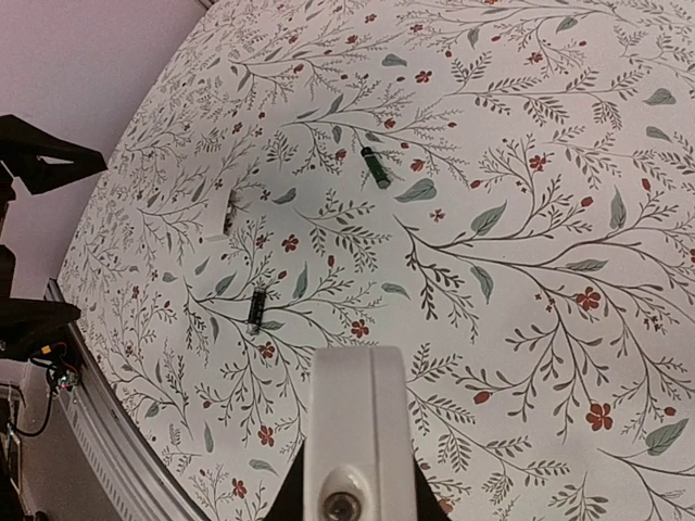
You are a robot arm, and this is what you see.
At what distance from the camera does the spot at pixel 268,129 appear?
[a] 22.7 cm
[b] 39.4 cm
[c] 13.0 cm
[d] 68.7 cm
[b]
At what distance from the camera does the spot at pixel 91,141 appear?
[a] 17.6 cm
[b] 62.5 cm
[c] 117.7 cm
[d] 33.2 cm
[b]
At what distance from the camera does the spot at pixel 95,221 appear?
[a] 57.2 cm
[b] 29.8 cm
[a]
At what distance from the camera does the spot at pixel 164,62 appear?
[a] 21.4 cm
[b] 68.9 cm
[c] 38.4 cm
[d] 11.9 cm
[b]
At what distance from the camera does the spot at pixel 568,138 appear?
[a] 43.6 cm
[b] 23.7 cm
[b]
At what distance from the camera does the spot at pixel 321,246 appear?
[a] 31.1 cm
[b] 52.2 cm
[a]
